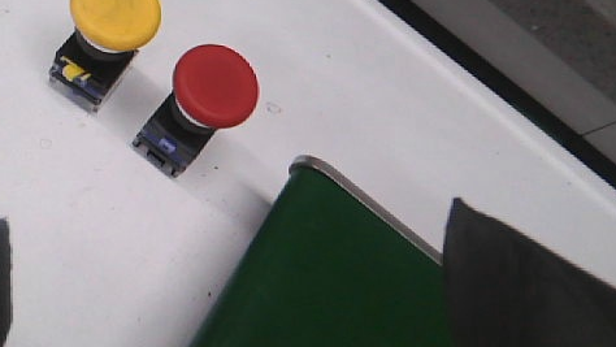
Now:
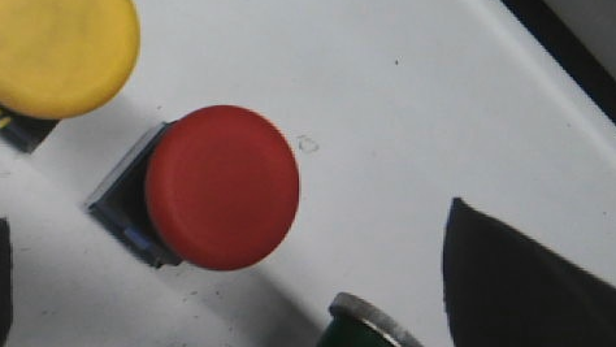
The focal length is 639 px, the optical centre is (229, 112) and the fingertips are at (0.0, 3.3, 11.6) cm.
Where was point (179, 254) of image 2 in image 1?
[193, 119]
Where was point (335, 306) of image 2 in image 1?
[294, 164]
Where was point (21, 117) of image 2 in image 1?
[99, 62]
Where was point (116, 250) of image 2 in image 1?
[153, 170]
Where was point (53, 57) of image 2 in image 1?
[118, 18]
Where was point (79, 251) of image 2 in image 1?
[131, 171]
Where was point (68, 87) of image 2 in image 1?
[127, 32]
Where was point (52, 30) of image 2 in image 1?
[116, 5]
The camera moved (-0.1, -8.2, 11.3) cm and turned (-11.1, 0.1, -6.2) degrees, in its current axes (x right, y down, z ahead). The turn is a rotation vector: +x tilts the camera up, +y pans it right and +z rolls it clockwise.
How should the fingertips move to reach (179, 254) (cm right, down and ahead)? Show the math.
In image 1: (193, 119)
Lens distortion: small
Without the rotation = (193, 119) rotated by (11.1, -0.1, 6.2) degrees = (197, -10)
Disparity in y = -10 - 254 = -264 px
Pixels from centre = -10 - 112 = -122 px
Depth = (focal length * move down - pixels from centre * move ahead) / disparity = (639 * (-8.2) - (-122) * 11.3) / (-264) = (-5239.8 - (-1378.6)) / (-264) = -3861.2 / (-264) = 14.6 cm
Right of the camera = (x - centre x) * depth / focal length = (179 - 229) * 14.6 / 639 = -1.1 cm
Down from the camera = (y - centre y) * depth / focal length = (254 - 112) * 14.6 / 639 = 3.2 cm
From the fingertips = (right, down, depth) - fingertips = (-1.1, 3.2, 14.6) - (0.0, 3.3, 11.6) = (-1.1, -0.1, 3.0) cm
Would the fingertips close on that exact spot? no
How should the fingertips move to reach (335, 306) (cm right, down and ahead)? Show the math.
In image 1: (294, 164)
Lens distortion: small
Without the rotation = (294, 164) rotated by (11.1, -0.1, 6.2) degrees = (294, 47)
Disparity in y = 47 - 306 = -259 px
Pixels from centre = 47 - 112 = -65 px
Depth = (focal length * move down - pixels from centre * move ahead) / disparity = (639 * (-8.2) - (-65) * 11.3) / (-259) = (-5239.8 - (-734.5)) / (-259) = -4505.3 / (-259) = 17.4 cm
Right of the camera = (x - centre x) * depth / focal length = (335 - 229) * 17.4 / 639 = 2.9 cm
Down from the camera = (y - centre y) * depth / focal length = (306 - 112) * 17.4 / 639 = 5.3 cm
From the fingertips = (right, down, depth) - fingertips = (2.9, 5.3, 17.4) - (0.0, 3.3, 11.6) = (2.9, 2.0, 5.8) cm
Would the fingertips close on that exact spot? no
